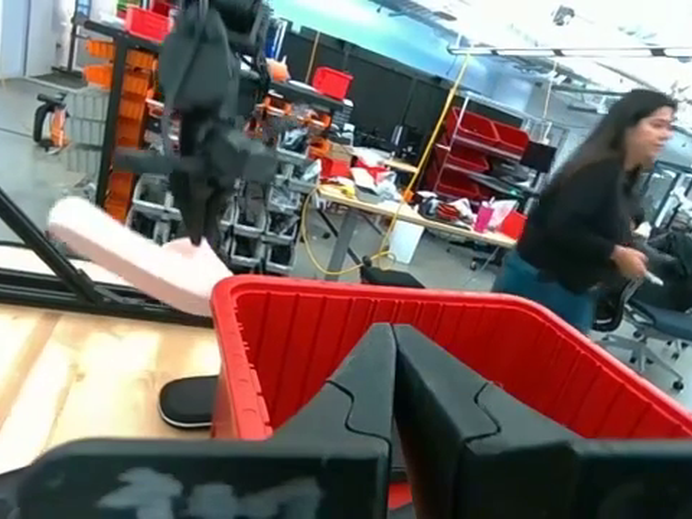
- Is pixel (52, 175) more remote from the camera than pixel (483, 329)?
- Yes.
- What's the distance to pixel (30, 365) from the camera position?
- Approx. 0.56 m.
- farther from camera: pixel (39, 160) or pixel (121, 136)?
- Pixel (39, 160).
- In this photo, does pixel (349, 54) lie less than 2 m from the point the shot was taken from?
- No.
